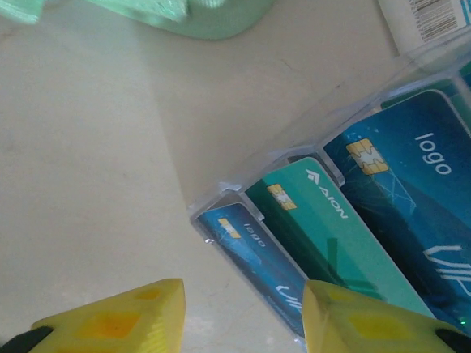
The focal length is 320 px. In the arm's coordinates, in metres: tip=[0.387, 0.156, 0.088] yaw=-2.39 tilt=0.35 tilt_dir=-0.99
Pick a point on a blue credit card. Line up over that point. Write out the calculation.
Blue credit card: at (241, 236)
Spot straight below the gripper: (238, 246)
Gap right in the image ≈ 0.001 m
Gap up in the image ≈ 0.006 m
Image right, in the arm's axes = (cos(yaw), sin(yaw)) = (cos(-2.39), sin(-2.39)) = (-0.731, -0.683)
Image up, in the arm's axes = (-sin(yaw), cos(yaw)) = (0.683, -0.731)
Move = gap right × image right + gap up × image up = 0.001 × (-0.731, -0.683) + 0.006 × (0.683, -0.731) = (0.003, -0.005) m
Target = tip + move = (0.387, 0.156) + (0.003, -0.005) = (0.390, 0.151) m
Length of the move = √(0.003² + (-0.005)²) = 0.006 m
Lined up to begin with (within 0.02 m)? 0.006 < 0.02, so yes
